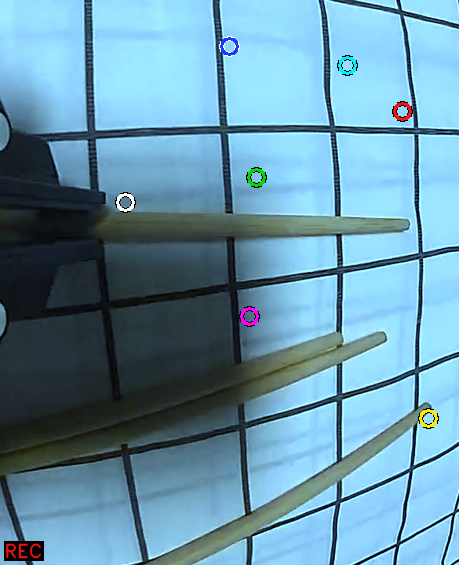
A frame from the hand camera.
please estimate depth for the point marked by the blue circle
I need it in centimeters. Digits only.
13.6
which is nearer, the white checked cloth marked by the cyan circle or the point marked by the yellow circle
white checked cloth marked by the cyan circle
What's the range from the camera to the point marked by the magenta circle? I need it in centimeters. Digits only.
15.3
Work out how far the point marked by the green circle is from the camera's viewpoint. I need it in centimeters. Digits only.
14.6
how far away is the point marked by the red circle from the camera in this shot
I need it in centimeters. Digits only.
16.6
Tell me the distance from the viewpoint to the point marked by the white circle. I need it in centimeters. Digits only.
13.2
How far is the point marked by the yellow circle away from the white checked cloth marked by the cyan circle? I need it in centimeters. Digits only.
14.9
